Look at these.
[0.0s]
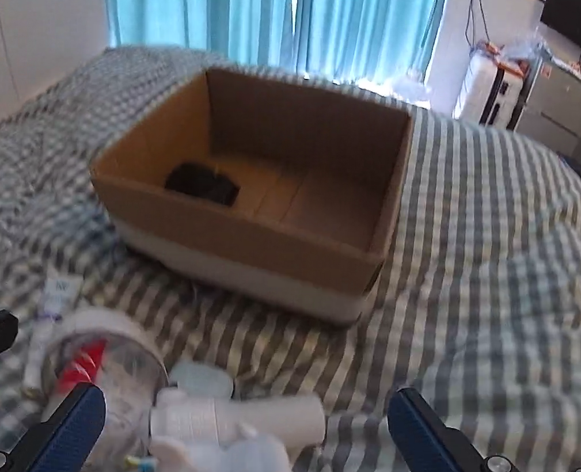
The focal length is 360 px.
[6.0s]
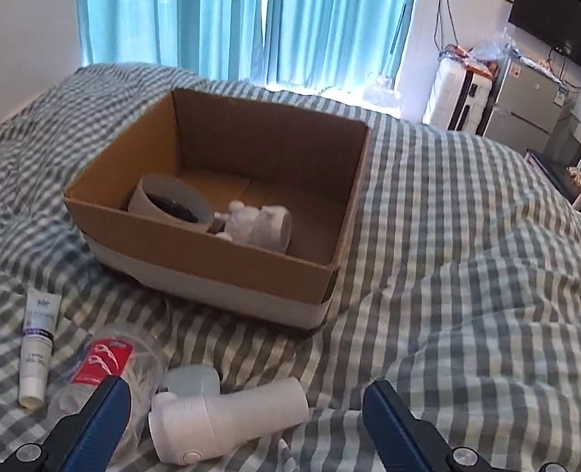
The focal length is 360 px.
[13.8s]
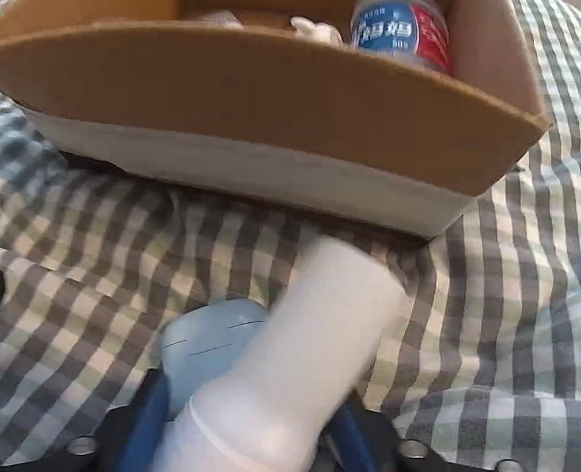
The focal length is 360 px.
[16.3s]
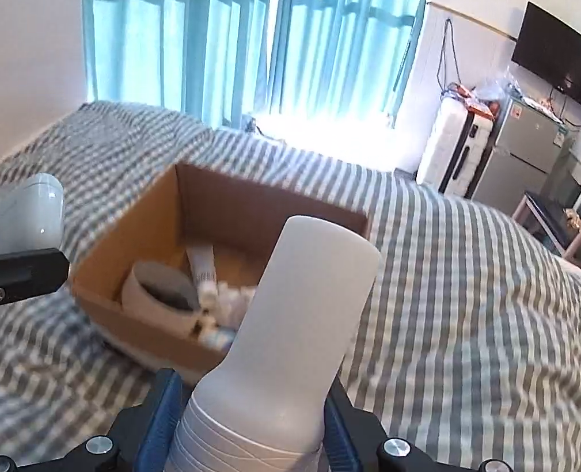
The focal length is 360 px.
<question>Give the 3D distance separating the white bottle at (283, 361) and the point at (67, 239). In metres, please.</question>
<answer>about 0.411 m</answer>
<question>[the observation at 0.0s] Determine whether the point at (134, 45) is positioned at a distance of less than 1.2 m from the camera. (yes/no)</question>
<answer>yes</answer>
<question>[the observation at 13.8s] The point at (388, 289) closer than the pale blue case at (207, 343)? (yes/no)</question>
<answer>yes</answer>
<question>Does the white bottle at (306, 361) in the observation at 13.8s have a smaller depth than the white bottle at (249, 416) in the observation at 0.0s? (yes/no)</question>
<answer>yes</answer>
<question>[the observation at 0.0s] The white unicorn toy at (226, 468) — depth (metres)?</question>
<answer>about 0.130 m</answer>
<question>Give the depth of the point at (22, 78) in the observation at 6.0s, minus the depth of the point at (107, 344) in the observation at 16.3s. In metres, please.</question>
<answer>0.322 m</answer>
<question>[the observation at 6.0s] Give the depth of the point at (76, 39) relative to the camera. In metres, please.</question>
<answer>about 0.763 m</answer>
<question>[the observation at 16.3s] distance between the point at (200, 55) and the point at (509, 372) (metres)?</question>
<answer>about 1.636 m</answer>
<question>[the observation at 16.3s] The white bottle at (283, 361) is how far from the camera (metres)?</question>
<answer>about 0.092 m</answer>
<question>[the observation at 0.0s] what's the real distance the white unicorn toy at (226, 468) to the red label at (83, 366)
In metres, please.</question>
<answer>about 0.097 m</answer>
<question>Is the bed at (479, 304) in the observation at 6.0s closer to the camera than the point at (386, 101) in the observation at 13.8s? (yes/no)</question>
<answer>no</answer>
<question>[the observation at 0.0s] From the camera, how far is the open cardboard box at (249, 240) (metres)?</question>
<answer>about 0.223 m</answer>
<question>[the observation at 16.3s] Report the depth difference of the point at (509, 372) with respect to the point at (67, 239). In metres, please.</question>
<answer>about -0.130 m</answer>
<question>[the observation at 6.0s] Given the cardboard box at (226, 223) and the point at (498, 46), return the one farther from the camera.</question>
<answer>the point at (498, 46)</answer>
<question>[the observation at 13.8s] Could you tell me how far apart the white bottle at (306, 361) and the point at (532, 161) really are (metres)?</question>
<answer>about 0.197 m</answer>
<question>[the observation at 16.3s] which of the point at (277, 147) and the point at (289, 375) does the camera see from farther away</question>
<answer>the point at (277, 147)</answer>
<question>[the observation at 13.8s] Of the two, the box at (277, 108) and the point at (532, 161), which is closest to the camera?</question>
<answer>the box at (277, 108)</answer>
